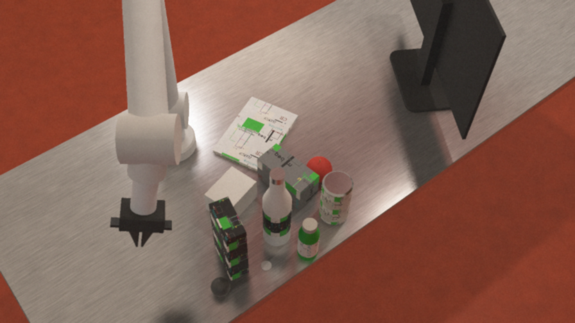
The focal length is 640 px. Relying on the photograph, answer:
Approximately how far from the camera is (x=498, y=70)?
67.53 inches

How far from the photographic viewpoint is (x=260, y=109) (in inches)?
63.09

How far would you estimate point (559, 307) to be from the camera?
2.11m

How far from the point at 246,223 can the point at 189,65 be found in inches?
57.24

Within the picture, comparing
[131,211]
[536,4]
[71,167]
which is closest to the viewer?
[131,211]

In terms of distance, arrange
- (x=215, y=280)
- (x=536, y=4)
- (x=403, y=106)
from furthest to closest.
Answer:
(x=536, y=4) > (x=403, y=106) > (x=215, y=280)

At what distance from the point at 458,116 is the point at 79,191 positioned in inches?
35.02

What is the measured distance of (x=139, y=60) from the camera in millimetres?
1049

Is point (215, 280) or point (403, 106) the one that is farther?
point (403, 106)

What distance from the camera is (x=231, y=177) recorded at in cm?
141.7

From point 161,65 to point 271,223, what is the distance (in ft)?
1.38

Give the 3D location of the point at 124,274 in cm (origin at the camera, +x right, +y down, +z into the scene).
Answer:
(-34.2, 23.7, 134.1)

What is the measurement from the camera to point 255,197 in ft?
4.78

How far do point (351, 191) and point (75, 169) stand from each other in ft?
2.14

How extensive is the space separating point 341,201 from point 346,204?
29 millimetres

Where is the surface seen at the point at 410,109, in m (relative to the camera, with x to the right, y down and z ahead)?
(0.310, -0.132, 1.615)

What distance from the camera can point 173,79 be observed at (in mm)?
1352

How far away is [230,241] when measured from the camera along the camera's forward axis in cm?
121.0

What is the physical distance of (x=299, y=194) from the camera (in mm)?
1392

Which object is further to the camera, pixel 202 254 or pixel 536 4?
pixel 536 4

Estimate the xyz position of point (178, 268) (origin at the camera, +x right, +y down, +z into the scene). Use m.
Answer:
(-0.231, 0.226, 1.352)

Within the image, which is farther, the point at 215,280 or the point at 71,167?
the point at 71,167

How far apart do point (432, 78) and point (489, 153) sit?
91.6 cm
